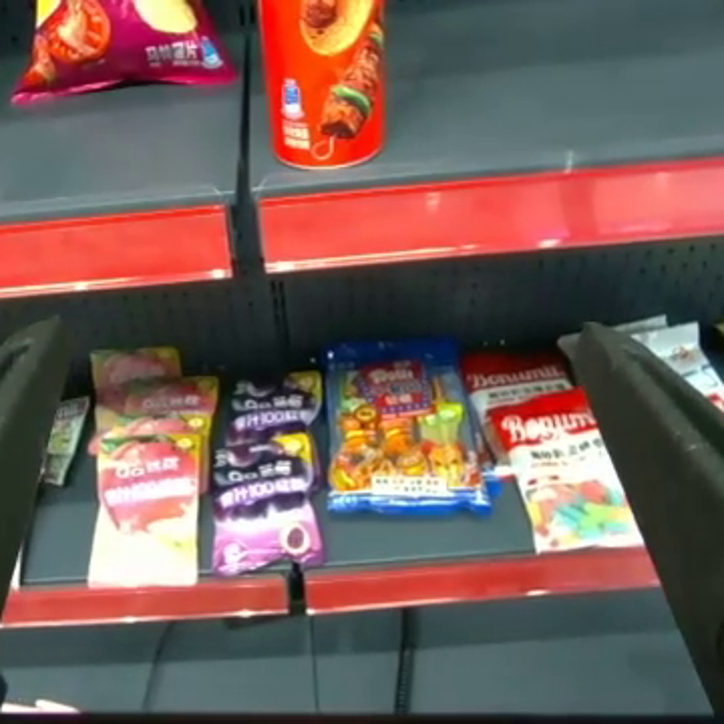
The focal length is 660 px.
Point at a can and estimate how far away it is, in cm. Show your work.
Location: (320, 33)
Opposite edges: (265, 85), (382, 82)
Size in pixels = √((382 - 265)² + (85 - 82)²) = 117 px
Real size ≈ 6.2 cm
Distance from the camera = focal length × real size / size in pixels = 660 × 6.2 / 117 = 35.0 cm
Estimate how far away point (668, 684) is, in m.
0.91
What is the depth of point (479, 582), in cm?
63.0
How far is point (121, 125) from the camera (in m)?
0.44
